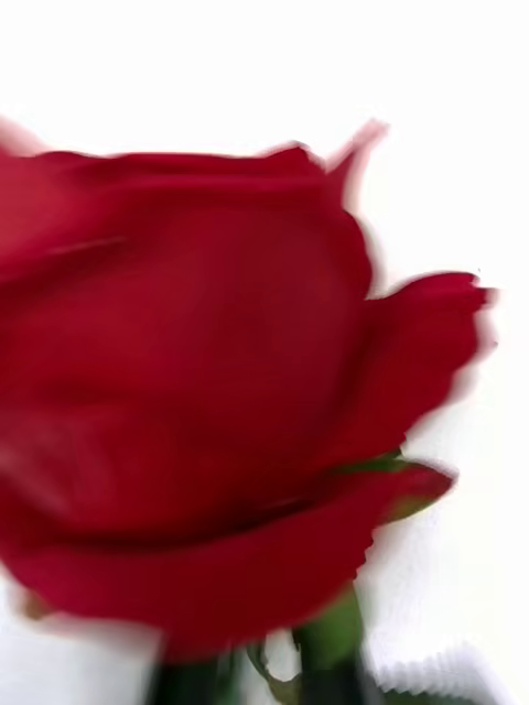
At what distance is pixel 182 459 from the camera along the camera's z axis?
86 mm

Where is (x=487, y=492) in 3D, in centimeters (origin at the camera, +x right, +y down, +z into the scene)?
(7.2, 4.5, 13.7)

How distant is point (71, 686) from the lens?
111 mm

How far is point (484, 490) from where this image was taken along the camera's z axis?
13.6 centimetres

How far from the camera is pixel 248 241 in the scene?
9.0 cm

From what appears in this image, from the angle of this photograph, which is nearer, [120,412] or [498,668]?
[120,412]

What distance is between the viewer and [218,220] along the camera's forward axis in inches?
3.50

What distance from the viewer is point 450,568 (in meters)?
0.14

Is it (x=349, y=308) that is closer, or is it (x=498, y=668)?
(x=349, y=308)

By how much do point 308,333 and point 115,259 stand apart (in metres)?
0.04

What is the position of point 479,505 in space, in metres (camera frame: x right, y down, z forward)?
(0.069, 0.049, 0.137)

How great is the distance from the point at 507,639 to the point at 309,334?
0.14 metres

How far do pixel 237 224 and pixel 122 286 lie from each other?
2.7cm

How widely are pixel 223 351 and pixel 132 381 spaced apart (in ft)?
0.06

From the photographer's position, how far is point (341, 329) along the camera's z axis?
9.4 centimetres

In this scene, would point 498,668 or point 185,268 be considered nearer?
point 185,268

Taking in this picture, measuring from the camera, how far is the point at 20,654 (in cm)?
10.6

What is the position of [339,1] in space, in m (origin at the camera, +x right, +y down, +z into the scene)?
(0.021, -0.094, 0.114)

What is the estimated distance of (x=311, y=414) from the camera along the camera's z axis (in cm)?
9.3

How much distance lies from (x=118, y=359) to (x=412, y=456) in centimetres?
7.0

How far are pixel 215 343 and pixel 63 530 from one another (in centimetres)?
4.6
